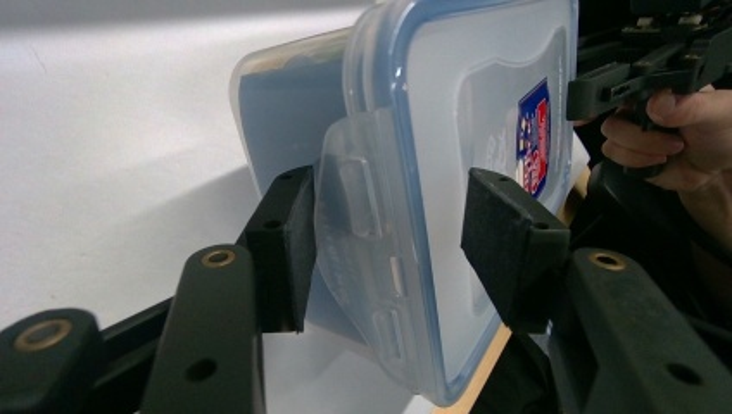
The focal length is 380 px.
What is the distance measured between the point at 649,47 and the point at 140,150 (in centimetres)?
30.4

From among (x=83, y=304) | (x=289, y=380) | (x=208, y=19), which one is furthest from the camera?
(x=208, y=19)

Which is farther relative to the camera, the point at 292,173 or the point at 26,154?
the point at 26,154

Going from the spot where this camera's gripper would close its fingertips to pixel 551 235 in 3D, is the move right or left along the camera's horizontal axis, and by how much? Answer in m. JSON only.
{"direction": "right", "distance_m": 0.033}

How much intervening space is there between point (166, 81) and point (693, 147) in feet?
1.060

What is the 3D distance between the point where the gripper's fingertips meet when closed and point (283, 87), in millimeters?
43

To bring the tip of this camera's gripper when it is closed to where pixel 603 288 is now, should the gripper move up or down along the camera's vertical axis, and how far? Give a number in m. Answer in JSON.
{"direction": "down", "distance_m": 0.019}

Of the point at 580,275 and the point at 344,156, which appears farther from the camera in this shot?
the point at 344,156

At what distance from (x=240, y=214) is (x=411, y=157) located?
0.314 feet

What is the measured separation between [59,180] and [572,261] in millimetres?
157

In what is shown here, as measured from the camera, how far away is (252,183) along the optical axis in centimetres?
17.1

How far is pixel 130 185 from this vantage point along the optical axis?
0.141m

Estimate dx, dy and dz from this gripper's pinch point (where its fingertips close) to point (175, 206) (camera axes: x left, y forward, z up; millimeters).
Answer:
(80, 39, -4)

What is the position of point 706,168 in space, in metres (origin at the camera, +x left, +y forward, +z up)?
(-0.241, 0.263, 0.028)

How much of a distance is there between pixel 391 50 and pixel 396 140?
21mm

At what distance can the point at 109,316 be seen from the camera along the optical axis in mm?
121

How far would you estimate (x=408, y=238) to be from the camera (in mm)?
100

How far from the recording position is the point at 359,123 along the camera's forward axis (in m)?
0.094

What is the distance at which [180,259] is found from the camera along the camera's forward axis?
0.462 ft

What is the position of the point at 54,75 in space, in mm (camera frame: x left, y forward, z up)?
(117, 140, 50)

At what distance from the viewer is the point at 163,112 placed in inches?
6.27

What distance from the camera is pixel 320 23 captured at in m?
0.245

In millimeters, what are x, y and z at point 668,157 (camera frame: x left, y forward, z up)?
(-219, 269, 36)

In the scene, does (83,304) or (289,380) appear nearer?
(83,304)

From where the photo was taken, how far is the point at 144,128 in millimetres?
152

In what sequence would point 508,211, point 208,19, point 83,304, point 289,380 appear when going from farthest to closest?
point 208,19
point 289,380
point 83,304
point 508,211
